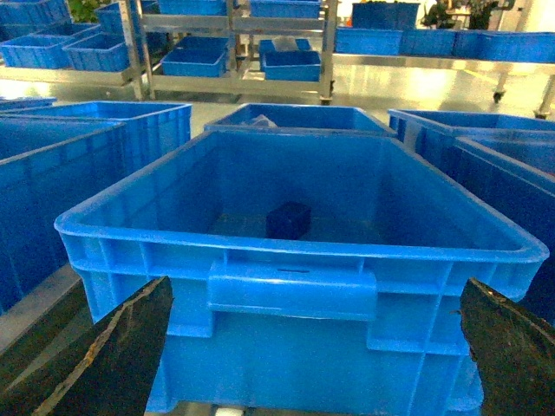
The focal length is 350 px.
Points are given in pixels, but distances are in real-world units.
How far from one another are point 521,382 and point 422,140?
0.753 meters

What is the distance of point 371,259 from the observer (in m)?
0.208

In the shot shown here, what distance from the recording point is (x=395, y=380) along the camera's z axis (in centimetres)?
25.6

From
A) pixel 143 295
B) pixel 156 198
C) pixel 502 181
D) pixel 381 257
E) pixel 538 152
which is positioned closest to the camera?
pixel 143 295

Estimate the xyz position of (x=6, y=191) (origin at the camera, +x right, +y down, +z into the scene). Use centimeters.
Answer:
(-29.5, -2.8, 36.9)

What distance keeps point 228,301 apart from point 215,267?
2.2cm

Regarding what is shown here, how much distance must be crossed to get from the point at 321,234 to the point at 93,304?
0.393m

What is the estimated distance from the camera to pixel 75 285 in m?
0.407

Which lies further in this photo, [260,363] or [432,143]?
[432,143]

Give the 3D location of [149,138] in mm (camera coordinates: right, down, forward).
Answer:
(-300, -176, 774)

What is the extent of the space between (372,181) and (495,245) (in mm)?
356

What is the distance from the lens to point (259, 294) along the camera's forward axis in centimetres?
21.1

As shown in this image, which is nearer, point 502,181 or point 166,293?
point 166,293

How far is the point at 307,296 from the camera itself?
210 mm

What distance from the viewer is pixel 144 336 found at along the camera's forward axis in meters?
0.086

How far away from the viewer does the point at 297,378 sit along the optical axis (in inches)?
10.34

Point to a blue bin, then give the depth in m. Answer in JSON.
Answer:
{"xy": [295, 290], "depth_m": 0.209}

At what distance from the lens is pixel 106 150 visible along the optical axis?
581mm
